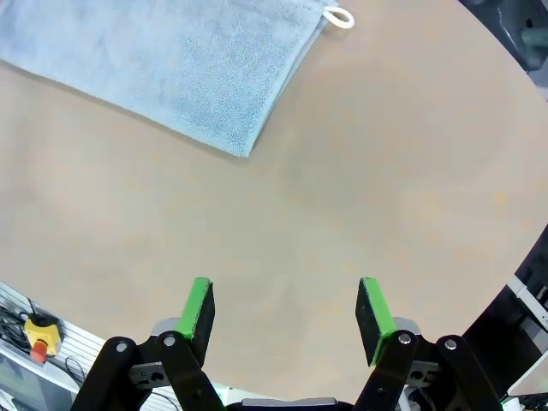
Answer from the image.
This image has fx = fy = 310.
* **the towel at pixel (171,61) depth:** 10 inches
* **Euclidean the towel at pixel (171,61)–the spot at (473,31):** 12 inches
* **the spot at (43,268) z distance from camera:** 13 inches
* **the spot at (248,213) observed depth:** 12 inches
